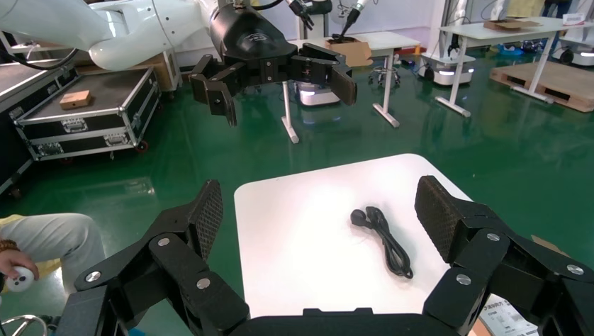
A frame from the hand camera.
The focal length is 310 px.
- Along the viewing direction, how far away is the surface at (470,268)?
[A] 0.27m [B] 0.05m [C] 0.15m [D] 0.09m
- [D]
- Find the depth of the surface at (583,88).
[A] 5.81m [B] 2.79m
- [B]
- what depth is the surface at (438,159) at
[A] 2.19m [B] 1.17m
- [A]
- The surface at (557,110) — depth?
[A] 1.61m [B] 2.80m [C] 0.93m
- [B]
